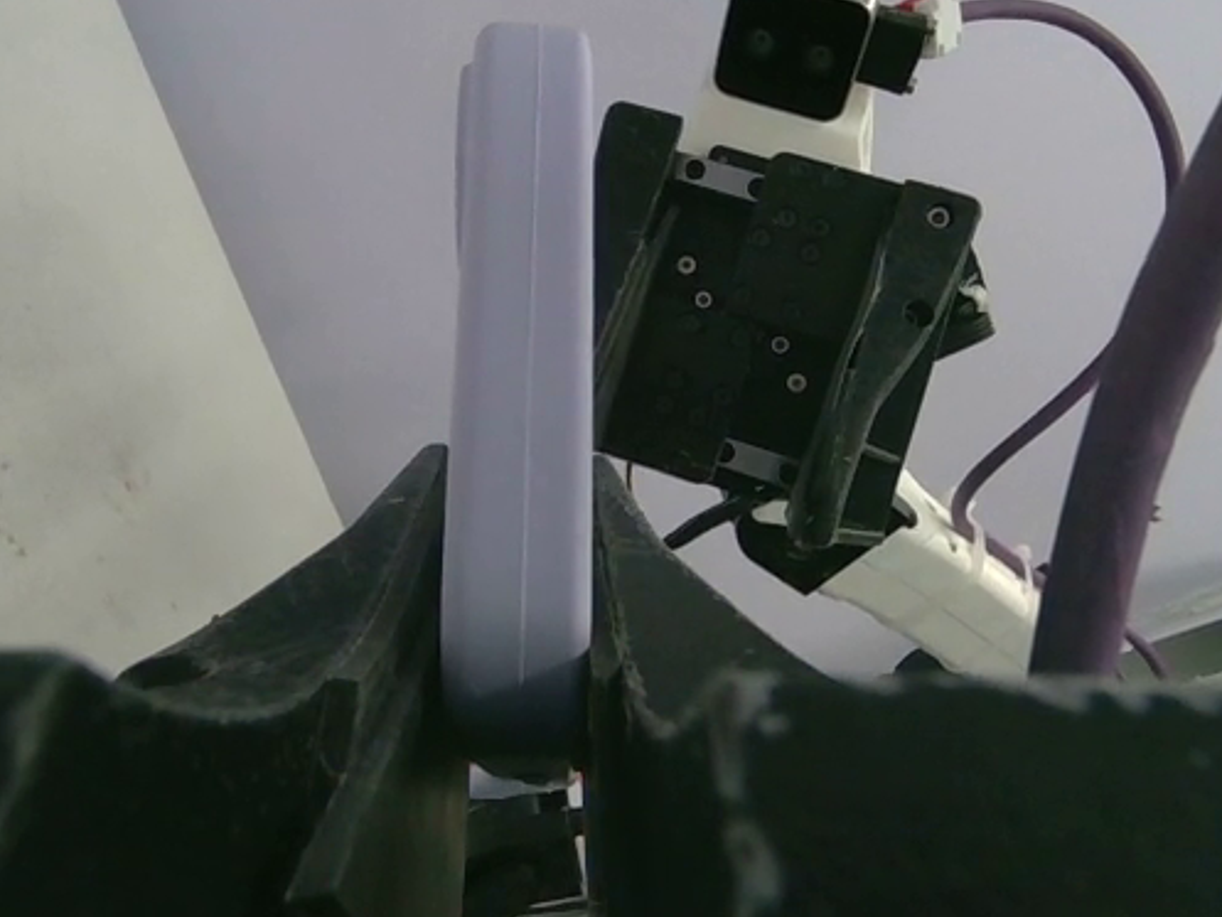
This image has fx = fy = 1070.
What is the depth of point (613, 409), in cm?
31.2
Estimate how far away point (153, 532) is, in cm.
55.3
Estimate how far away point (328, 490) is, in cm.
81.4
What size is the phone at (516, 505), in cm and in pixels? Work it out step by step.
Physical size ≈ 7.5 cm
Endpoints: (513, 775), (524, 25)
Size in pixels = √((524 - 513)² + (775 - 25)²) = 750 px
